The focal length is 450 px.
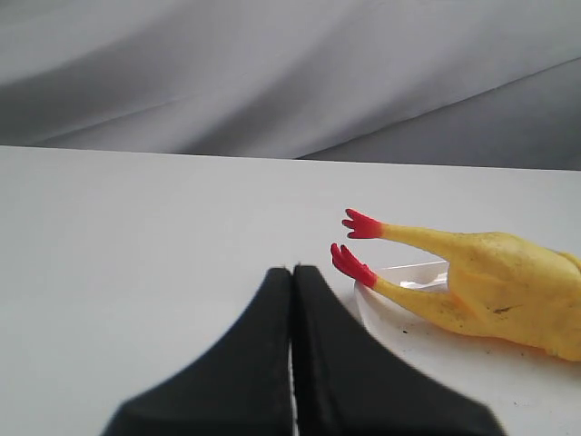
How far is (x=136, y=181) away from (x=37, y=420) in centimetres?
35.4

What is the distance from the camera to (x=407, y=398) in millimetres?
58

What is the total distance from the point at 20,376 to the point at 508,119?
81.1 centimetres

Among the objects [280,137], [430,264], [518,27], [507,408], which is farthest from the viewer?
[280,137]

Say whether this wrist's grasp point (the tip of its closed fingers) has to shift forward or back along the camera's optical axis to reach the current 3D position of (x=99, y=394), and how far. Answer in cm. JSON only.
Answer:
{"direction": "forward", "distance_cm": 19.4}

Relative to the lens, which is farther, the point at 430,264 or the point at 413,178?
the point at 413,178

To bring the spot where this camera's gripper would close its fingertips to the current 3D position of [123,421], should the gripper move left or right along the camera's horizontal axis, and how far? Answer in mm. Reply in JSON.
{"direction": "left", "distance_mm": 21}

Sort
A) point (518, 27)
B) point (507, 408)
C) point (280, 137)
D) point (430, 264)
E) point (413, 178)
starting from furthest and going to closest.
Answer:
1. point (280, 137)
2. point (518, 27)
3. point (413, 178)
4. point (430, 264)
5. point (507, 408)

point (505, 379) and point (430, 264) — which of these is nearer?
point (505, 379)

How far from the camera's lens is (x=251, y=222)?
20.38 inches

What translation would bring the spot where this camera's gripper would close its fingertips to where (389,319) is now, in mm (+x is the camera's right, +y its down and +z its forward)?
(82, 69, 253)

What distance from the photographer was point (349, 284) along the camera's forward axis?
0.416 meters

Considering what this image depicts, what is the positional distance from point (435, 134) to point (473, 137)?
6.9cm

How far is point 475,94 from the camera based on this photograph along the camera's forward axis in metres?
0.795

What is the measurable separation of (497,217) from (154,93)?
60.9cm

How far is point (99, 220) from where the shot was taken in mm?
516

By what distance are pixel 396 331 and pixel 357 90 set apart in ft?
1.783

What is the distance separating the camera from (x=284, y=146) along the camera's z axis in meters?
0.883

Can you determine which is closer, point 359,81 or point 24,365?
point 24,365

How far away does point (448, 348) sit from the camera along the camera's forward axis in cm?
35.0

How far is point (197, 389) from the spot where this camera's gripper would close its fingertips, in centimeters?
6.1

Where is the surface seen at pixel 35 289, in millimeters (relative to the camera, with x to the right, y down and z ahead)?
(-230, 83, 410)

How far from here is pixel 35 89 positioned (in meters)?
0.826

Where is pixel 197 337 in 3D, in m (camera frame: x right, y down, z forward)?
(-0.074, 0.112, 0.362)

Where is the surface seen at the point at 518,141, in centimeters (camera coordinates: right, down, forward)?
(42.3, -10.4, 83.0)

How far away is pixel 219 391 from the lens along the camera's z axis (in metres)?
0.060

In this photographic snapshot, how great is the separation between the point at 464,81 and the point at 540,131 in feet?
0.571
